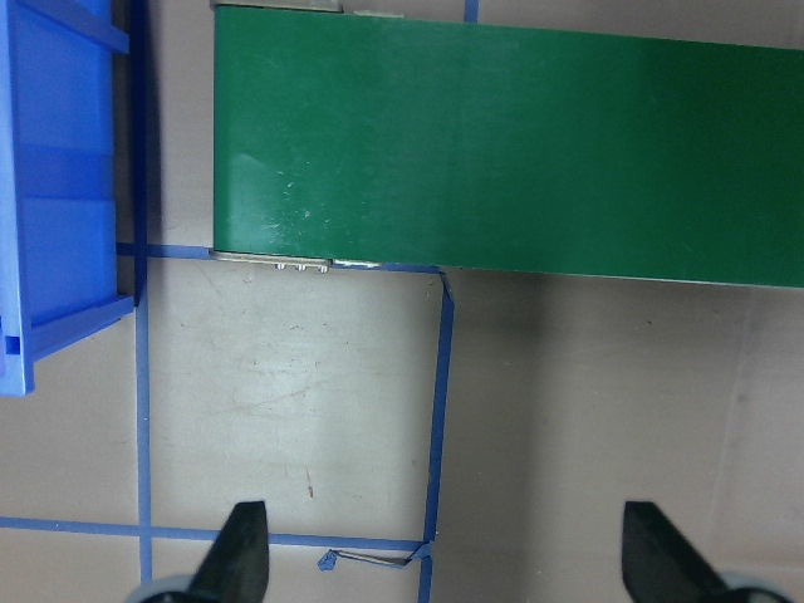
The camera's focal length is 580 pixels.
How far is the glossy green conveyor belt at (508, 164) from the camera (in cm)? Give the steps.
Actual size ≈ 14.9 cm
Opposite edges: (501, 268), (518, 29)
Size in the image = √((518 − 501)² + (268 − 29)²) = 240 px
Depth = focal length × actual size / size in the image = 580 × 14.9 / 240 = 36.0 cm
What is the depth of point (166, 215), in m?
0.446
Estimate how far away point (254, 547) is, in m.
0.132
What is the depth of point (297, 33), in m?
0.360
